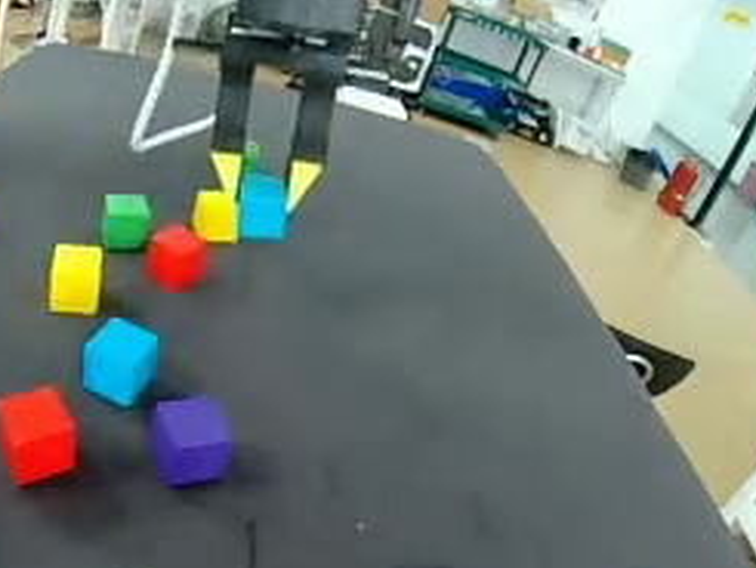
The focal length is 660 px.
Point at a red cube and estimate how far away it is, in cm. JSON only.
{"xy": [38, 430], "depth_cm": 25.1}
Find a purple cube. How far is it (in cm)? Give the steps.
Pixel: (189, 430)
Endpoints: (192, 399), (192, 483)
Apparent span = 483 − 399 = 84 px
Physical span ≈ 3.9 cm
Depth = focal length × physical span / apparent span = 660 × 3.9 / 84 = 30.6 cm
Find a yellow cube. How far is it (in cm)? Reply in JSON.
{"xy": [78, 267], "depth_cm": 34.8}
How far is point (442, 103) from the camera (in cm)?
383.8
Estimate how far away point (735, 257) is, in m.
3.945
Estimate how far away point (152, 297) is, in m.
0.399
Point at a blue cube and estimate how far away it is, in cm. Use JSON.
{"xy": [121, 359], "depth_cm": 30.8}
